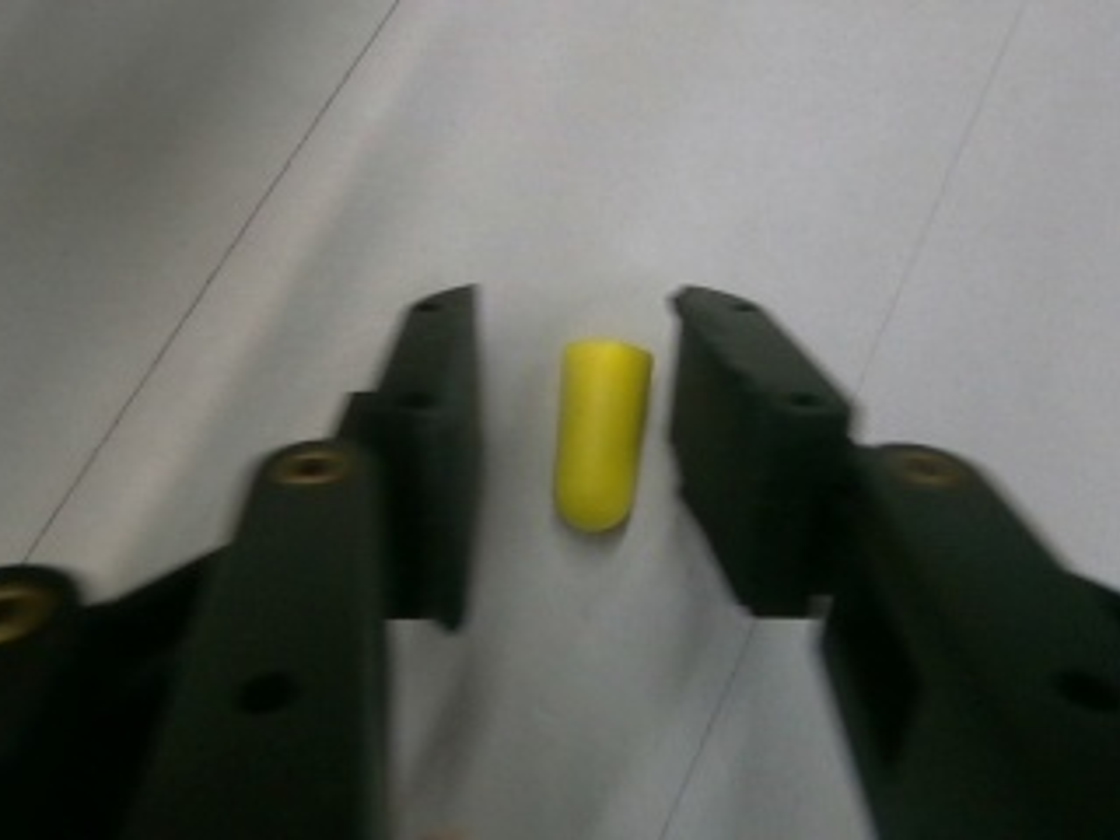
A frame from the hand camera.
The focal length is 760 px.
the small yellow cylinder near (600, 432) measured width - 1.1 centimeters.
